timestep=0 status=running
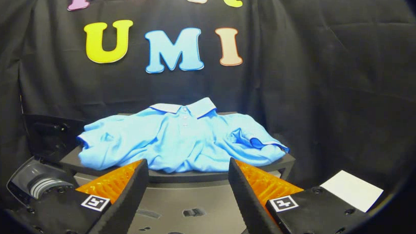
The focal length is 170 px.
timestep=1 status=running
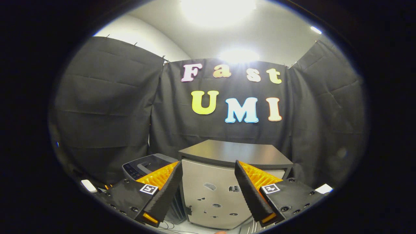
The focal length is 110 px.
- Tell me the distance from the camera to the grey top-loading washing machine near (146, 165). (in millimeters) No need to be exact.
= 519
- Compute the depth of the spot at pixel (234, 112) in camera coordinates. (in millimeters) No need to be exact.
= 1113
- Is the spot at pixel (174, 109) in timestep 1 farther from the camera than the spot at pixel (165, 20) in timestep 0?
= Yes
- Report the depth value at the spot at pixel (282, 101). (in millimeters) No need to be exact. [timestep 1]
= 1023
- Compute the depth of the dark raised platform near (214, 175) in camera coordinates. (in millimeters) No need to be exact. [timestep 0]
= 214
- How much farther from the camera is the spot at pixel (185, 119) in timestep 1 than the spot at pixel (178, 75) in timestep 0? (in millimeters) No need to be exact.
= 202
